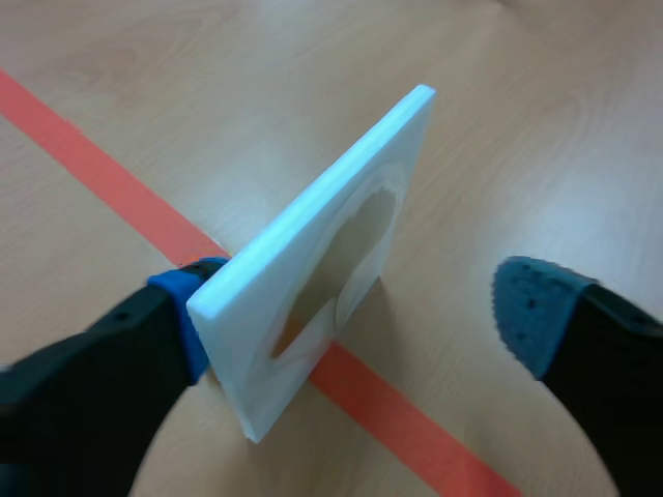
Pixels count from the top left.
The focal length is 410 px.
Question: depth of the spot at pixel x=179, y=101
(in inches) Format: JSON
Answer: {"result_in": 8.8}

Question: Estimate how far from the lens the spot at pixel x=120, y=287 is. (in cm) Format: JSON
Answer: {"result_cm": 16.8}

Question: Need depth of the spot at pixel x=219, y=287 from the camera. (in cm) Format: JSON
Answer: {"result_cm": 7.2}

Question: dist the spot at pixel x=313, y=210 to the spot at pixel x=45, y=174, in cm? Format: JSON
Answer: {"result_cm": 17.6}

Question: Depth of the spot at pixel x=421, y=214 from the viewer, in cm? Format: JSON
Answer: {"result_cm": 19.9}

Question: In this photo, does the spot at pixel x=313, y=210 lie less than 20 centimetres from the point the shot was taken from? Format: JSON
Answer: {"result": true}

